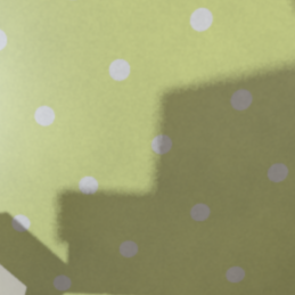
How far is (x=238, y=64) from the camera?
98 mm

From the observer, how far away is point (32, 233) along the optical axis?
10.2 cm

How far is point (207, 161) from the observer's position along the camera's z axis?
103 millimetres

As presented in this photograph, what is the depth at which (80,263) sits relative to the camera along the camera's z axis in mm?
106

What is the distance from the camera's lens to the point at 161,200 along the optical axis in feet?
0.341

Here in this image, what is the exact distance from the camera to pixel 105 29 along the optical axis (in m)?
0.093
